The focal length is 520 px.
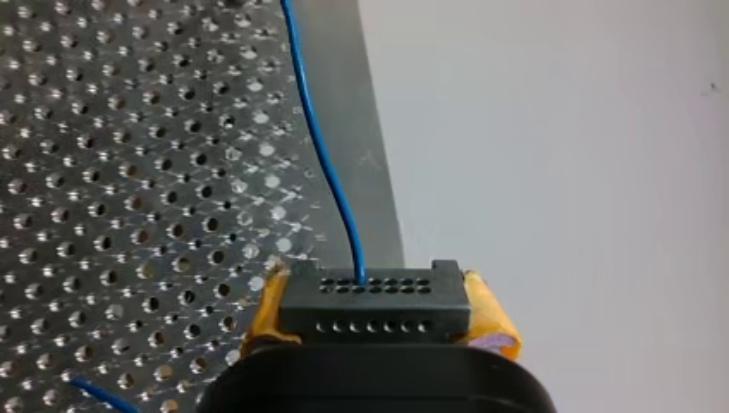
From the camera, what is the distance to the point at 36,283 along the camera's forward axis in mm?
292

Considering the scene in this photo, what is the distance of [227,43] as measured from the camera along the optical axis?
315mm

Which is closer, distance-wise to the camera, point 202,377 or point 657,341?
point 202,377

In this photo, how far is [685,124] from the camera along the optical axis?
365mm

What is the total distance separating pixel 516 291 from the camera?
34.5 cm

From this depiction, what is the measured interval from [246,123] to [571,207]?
220 mm

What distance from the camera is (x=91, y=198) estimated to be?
29.9cm

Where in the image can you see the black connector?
[373, 302]

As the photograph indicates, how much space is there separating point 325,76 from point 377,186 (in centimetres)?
7.6

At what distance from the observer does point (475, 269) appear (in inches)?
13.37

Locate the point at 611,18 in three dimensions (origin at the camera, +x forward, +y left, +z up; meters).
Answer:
(0.360, -0.169, 0.140)

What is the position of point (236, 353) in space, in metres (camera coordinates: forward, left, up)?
(0.305, 0.077, -0.078)

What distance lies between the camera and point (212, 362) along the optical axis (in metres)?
0.303

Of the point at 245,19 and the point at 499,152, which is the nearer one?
the point at 245,19

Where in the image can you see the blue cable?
(322, 155)

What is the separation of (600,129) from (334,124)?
183mm

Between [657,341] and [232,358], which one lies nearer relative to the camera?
[232,358]

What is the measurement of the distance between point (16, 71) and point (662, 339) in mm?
444

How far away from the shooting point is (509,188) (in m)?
0.344
